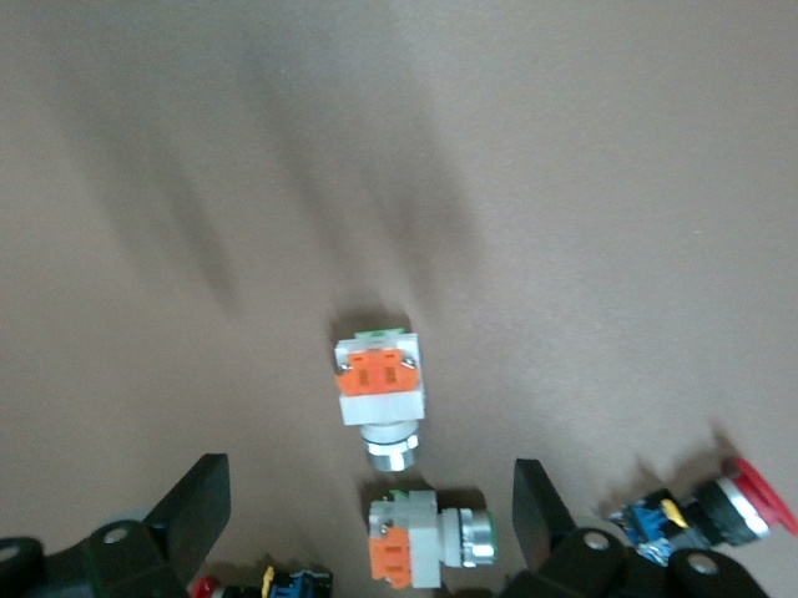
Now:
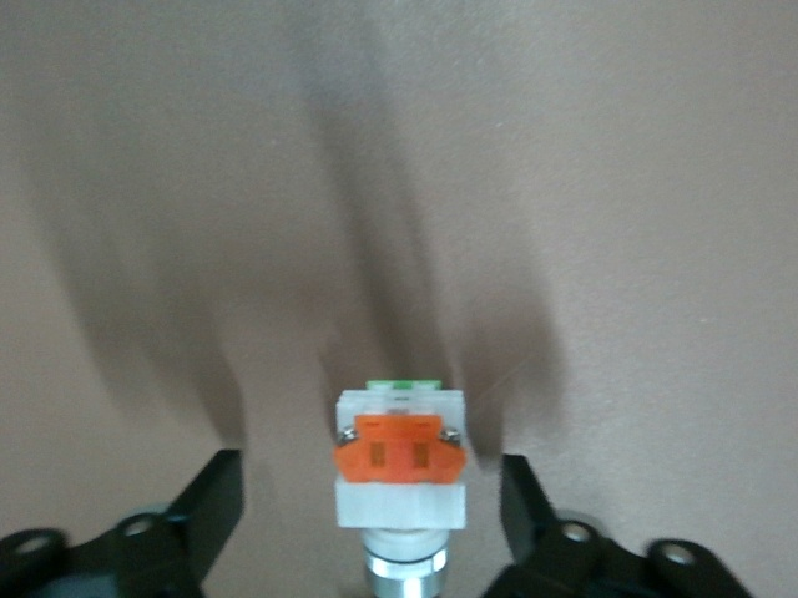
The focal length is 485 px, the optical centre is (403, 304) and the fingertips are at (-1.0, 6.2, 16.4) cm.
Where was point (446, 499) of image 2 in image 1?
[410, 401]
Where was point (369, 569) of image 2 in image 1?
[368, 451]
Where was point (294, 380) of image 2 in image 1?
[304, 325]
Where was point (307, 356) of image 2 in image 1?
[310, 314]
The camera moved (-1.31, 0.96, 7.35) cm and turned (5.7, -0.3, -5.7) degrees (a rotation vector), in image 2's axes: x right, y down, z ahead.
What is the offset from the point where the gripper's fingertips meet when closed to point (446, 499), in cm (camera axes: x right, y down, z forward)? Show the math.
Match in image 1: (410, 401)
Lens distortion: small
With the camera's turn undone = (410, 401) rotated by (-5.7, 0.3, 5.7) degrees = (400, 453)
Shift in x = 400 - 446 = -46 px
Pixels from centre = 400 - 403 = -3 px
Depth = (focal length * move right - pixels from centre * move ahead) / shift = (485 * (-1.31) - (-3) * 7.35) / (-46) = (-635.35 - (-22.05)) / (-46) = -613.3 / (-46) = 13.3 cm
Right of the camera = (x - centre x) * depth / focal length = (446 - 403) * 13.3 / 485 = 1.2 cm
Down from the camera = (y - centre y) * depth / focal length = (499 - 304) * 13.3 / 485 = 5.3 cm
Offset = (right, down, depth) - fingertips = (1.2, 5.3, 13.3) - (-1.0, 6.2, 16.4) = (2.2, -0.9, -3.1) cm
Between the fingers? maybe
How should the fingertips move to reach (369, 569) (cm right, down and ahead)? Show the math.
Match in image 1: (368, 451)
Lens distortion: small
With the camera's turn undone = (368, 451) rotated by (-5.7, 0.3, 5.7) degrees = (352, 501)
Shift in y = 501 - 569 = -68 px
Pixels from centre = 501 - 304 = 197 px
Depth = (focal length * move down - pixels from centre * move ahead) / shift = (485 * 0.96 - 197 * 7.35) / (-68) = (465.6 - 1447.95) / (-68) = -982.35 / (-68) = 14.4 cm
Right of the camera = (x - centre x) * depth / focal length = (369 - 403) * 14.4 / 485 = -1.0 cm
Down from the camera = (y - centre y) * depth / focal length = (569 - 304) * 14.4 / 485 = 7.9 cm
Offset = (right, down, depth) - fingertips = (-1.0, 7.9, 14.4) - (-1.0, 6.2, 16.4) = (0.0, 1.7, -2.0) cm
Between the fingers? maybe
